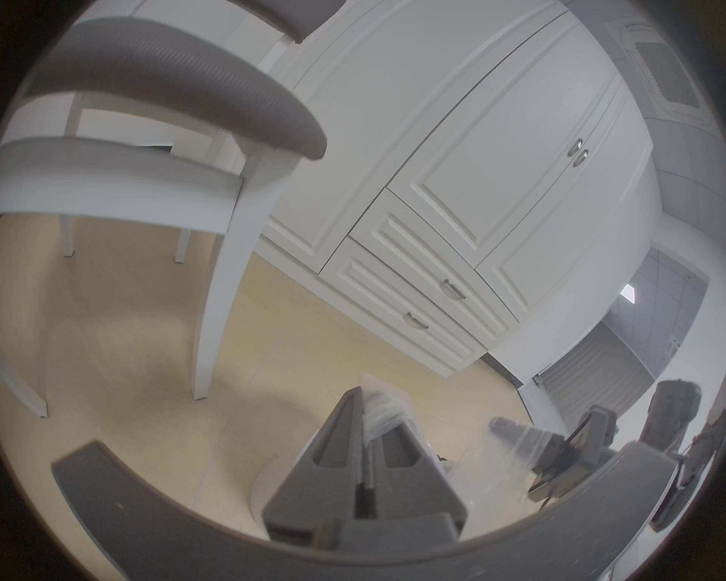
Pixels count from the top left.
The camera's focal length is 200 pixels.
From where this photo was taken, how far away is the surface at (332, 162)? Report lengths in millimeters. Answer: Roughly 494 mm from the viewpoint.
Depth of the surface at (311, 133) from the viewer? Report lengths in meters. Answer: Somewhere near 0.086 m.
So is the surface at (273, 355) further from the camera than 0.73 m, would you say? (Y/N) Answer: N.
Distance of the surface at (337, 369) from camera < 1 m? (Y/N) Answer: Y.
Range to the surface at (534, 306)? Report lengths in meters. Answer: Roughly 0.655 m.
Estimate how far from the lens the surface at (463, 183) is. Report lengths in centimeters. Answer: Estimated at 48.8 cm.
